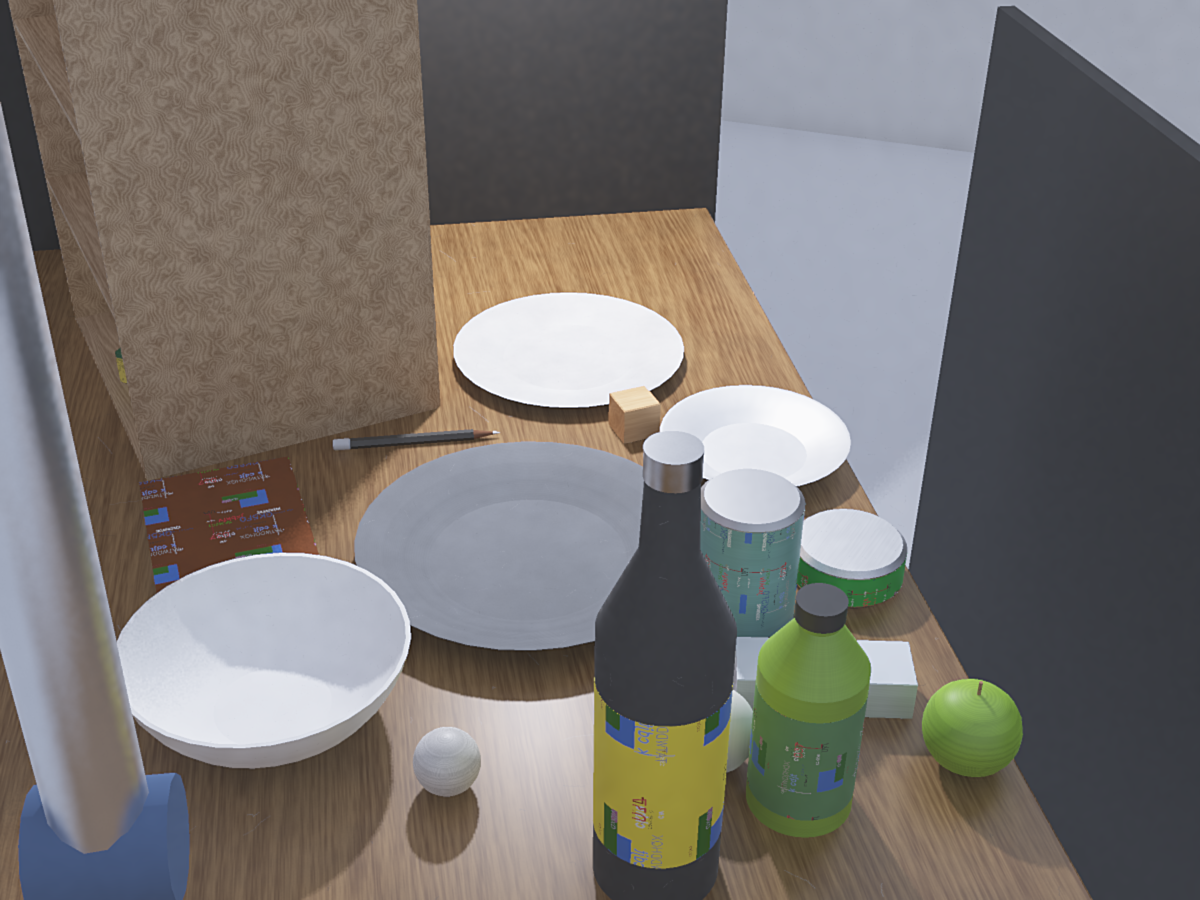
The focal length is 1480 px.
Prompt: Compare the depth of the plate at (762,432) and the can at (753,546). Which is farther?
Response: The plate.

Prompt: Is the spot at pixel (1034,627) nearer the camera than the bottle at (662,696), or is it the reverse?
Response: The bottle at (662,696).

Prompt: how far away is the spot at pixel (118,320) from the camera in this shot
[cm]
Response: 114.0 cm.

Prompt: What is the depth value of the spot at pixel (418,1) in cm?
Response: 150.1 cm.

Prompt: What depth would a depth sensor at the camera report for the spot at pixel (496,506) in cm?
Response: 119.1 cm.

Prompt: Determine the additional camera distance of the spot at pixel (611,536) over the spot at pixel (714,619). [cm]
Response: 39.4 cm.

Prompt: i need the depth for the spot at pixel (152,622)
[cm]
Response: 99.9 cm.

